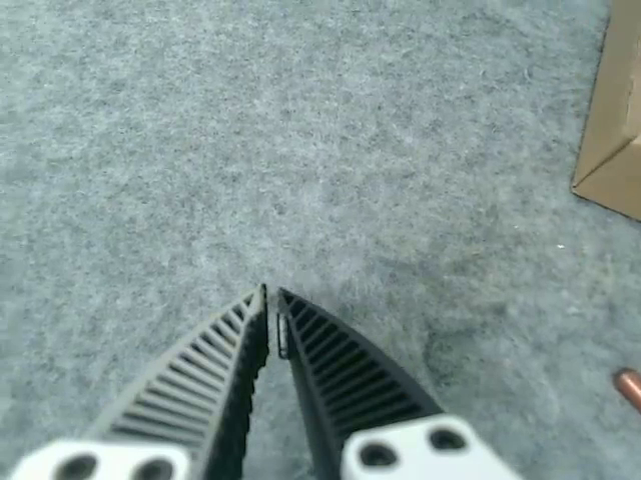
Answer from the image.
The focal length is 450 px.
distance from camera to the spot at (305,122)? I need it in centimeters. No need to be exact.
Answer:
21 cm
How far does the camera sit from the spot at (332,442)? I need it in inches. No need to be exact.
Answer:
3 in
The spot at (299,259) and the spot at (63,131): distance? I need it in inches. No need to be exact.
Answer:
5 in
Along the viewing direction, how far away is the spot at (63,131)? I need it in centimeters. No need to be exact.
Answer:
20 cm
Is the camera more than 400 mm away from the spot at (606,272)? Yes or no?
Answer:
no
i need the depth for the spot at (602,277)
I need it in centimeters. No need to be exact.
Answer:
19 cm
